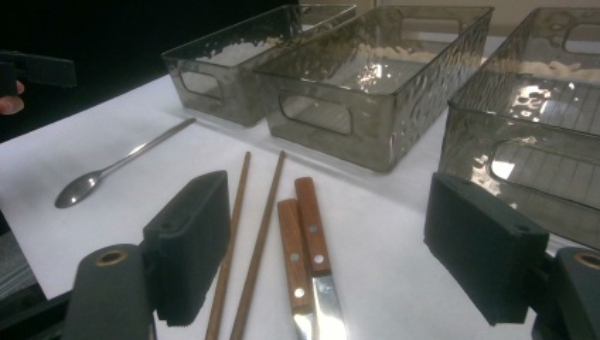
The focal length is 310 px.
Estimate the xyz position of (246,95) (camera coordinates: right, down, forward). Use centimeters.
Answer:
(-6.1, -8.5, 35.3)

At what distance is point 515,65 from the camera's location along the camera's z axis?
34.9cm

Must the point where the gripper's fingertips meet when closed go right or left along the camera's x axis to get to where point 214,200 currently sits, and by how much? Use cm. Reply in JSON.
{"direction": "left", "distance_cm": 2.9}

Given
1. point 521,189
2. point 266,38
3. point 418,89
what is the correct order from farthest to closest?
point 266,38, point 418,89, point 521,189

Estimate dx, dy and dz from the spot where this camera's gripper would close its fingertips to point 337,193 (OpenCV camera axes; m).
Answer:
(0.023, 0.013, 0.151)

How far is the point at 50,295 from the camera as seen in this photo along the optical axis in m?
0.22

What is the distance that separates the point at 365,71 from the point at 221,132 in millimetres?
231

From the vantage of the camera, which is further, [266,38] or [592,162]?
[266,38]

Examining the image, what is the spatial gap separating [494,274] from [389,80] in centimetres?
39.2

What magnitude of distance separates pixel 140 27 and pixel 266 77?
41.1cm

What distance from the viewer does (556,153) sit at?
0.567 feet

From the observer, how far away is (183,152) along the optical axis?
0.35 m

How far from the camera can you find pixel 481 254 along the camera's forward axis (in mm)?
69

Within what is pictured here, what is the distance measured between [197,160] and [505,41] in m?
0.32

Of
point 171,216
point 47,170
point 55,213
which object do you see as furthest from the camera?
point 47,170

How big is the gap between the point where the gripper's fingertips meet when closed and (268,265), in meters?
0.12

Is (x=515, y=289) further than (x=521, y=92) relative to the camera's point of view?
No

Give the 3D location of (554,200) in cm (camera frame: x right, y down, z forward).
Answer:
(15.5, 1.8, 18.6)

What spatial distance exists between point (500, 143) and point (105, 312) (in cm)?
21.5

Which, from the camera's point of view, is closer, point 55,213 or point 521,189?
point 521,189

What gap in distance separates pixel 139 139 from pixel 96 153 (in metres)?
0.05

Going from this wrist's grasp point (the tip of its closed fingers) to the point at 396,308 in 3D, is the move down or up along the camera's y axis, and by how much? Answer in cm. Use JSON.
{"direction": "down", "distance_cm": 7.4}

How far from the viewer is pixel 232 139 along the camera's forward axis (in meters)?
0.36

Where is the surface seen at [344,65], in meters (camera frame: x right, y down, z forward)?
(0.063, -0.146, 0.432)

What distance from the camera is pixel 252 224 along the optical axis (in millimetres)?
249

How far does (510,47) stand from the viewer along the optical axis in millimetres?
296

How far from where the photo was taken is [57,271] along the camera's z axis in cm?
23.9
